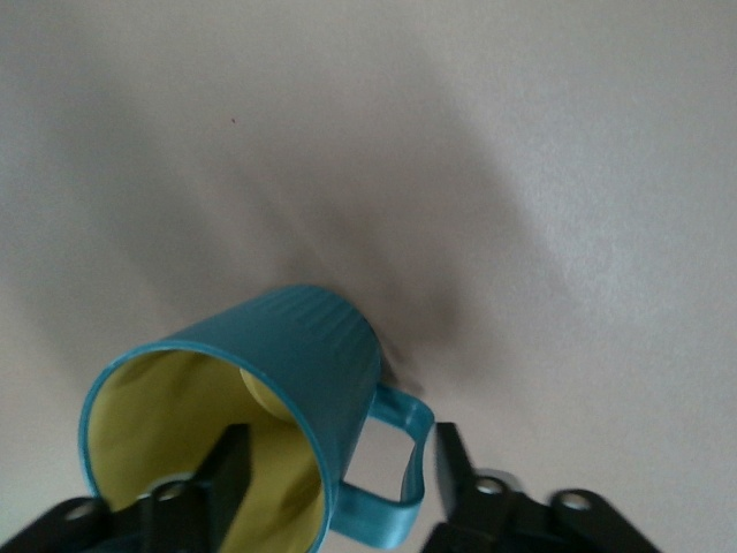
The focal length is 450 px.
### Not the pixel distance, the real one: how far is the point at (243, 68) from the point at (686, 237) in cm?
20

### Locate the cup and estimate the distance from the camera (cm). If it isn't there, say "n/a".
(248, 398), 21 cm

